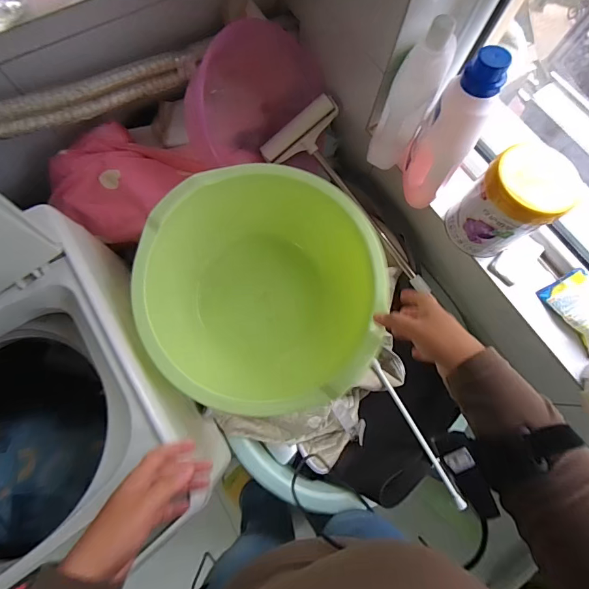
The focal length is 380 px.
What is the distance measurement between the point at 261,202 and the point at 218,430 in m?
0.461

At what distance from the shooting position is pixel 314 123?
0.809m

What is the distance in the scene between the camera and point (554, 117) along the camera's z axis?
107.1 cm

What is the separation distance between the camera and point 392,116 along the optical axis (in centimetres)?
61.6

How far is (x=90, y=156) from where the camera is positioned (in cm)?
71.7

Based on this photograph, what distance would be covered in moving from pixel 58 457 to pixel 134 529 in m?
0.489

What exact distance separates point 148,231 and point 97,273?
105 mm

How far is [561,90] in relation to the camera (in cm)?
102.0

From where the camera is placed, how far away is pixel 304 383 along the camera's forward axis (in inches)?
28.39

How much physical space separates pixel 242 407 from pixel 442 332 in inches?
11.00

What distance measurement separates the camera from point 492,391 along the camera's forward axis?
15.08 inches

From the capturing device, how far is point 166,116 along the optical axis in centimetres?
84.1

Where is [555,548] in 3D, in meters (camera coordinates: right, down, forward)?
(0.207, 0.196, 0.347)

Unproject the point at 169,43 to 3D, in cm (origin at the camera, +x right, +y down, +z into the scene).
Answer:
(-27.2, -55.1, 74.0)

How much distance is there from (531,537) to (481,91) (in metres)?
0.535

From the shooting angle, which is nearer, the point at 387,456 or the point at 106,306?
the point at 106,306

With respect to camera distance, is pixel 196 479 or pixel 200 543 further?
pixel 200 543

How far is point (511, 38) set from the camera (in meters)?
1.001

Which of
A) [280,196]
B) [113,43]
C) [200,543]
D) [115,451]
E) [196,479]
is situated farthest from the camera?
[200,543]

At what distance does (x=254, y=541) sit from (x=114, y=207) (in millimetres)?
695

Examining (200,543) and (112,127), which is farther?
(200,543)

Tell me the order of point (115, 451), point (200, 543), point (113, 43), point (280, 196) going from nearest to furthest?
1. point (115, 451)
2. point (280, 196)
3. point (113, 43)
4. point (200, 543)

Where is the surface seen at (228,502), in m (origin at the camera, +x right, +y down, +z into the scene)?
(-0.208, 0.617, 1.277)
